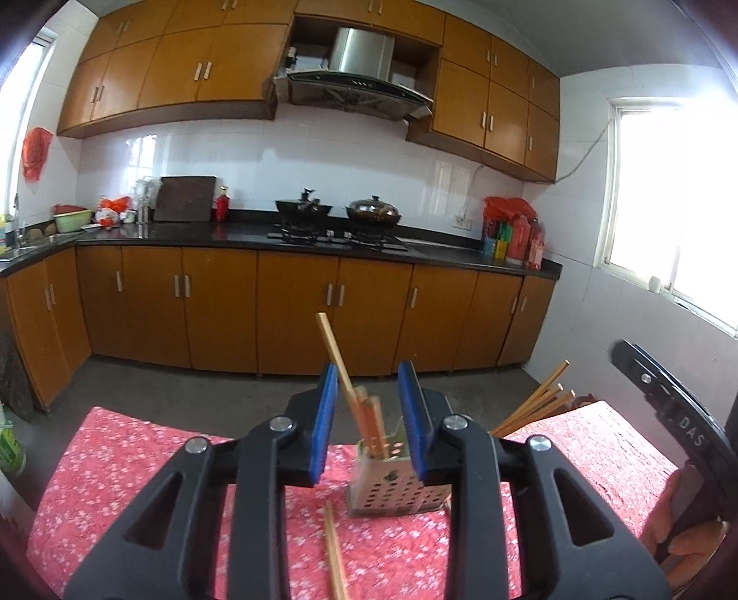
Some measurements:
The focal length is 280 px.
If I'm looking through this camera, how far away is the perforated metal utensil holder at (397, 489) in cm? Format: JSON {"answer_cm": 26.1}
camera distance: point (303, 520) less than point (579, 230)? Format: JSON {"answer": true}
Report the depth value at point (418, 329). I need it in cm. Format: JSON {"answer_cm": 152.9}
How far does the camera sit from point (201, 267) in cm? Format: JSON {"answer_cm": 112.2}
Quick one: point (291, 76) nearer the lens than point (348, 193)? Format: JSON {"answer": true}
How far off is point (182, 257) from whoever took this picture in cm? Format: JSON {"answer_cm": 107.8}
